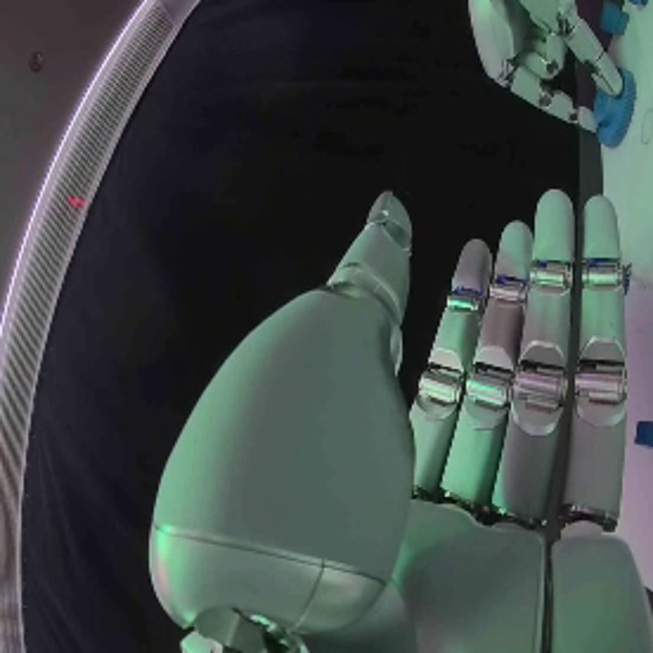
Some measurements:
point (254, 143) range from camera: 82.1 cm.
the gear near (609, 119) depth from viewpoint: 19.1 cm.
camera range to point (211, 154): 87.8 cm.
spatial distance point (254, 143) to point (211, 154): 15.4 cm.
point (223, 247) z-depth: 79.6 cm.
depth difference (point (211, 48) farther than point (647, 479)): 89.3 cm.
